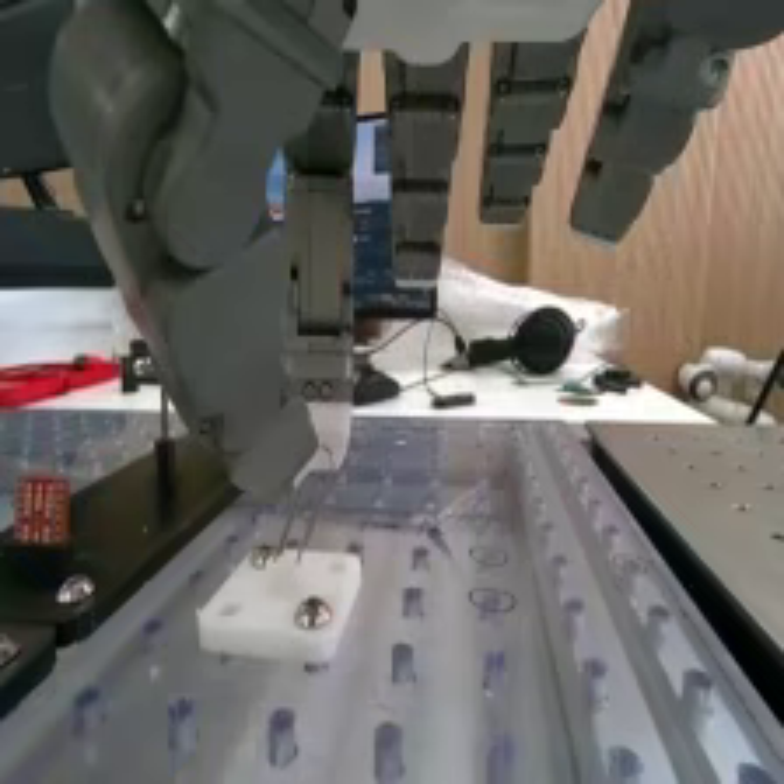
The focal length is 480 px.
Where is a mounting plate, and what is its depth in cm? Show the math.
Pixel: (281, 607)
Edges: (201, 607), (351, 607)
Size in pixels = 351 - 201 = 150 px
Actual size ~ 4.3 cm
Depth = focal length * actual size / size in pixels = 480 * 4.3 / 150 = 13.8 cm
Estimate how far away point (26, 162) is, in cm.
118.6
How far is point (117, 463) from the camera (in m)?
0.279
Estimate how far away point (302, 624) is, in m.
0.129
